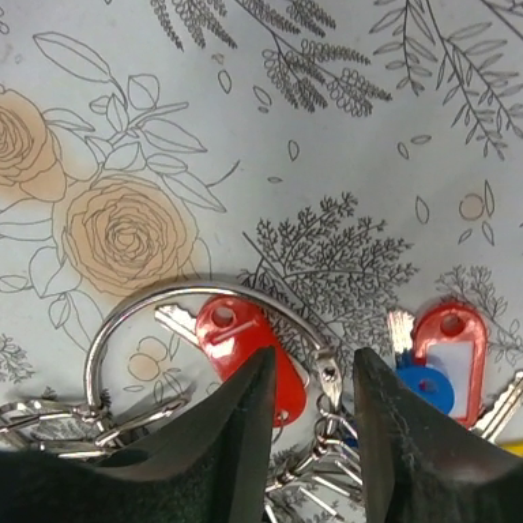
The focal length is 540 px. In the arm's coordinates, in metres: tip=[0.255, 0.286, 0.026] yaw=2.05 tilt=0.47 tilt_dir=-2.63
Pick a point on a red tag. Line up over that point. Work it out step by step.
Red tag: pixel (450, 352)
Spot straight below the gripper: (317, 327)
Error right in the image: about 0.041 m
Error up in the image: about -0.008 m
Image right, in the arm's axes = (cos(yaw), sin(yaw)) = (cos(2.05), sin(2.05)) = (-0.461, 0.887)
Image up, in the arm's axes = (-sin(yaw), cos(yaw)) = (-0.887, -0.461)
Move = error right * image right + error up * image up = 0.041 * (-0.461, 0.887) + (-0.008) * (-0.887, -0.461) = (-0.012, 0.040) m
New position = tip + move = (0.255, 0.286) + (-0.012, 0.040) = (0.243, 0.326) m
Length of the move = sqrt((-0.012)^2 + 0.040^2) = 0.042 m
Lined up already (within 0.02 m)? 0.042 >= 0.02, so no
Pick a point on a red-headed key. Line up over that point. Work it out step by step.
Red-headed key: pixel (234, 341)
Spot straight below the gripper: (317, 327)
Error right in the image: about -0.026 m
Error up in the image: about -0.004 m
Image right, in the arm's axes = (cos(yaw), sin(yaw)) = (cos(2.05), sin(2.05)) = (-0.461, 0.887)
Image up, in the arm's axes = (-sin(yaw), cos(yaw)) = (-0.887, -0.461)
Move = error right * image right + error up * image up = -0.026 * (-0.461, 0.887) + (-0.004) * (-0.887, -0.461) = (0.016, -0.021) m
New position = tip + move = (0.255, 0.286) + (0.016, -0.021) = (0.271, 0.265) m
Length of the move = sqrt(0.016^2 + (-0.021)^2) = 0.026 m
Lined up already (within 0.02 m)? 0.026 >= 0.02, so no
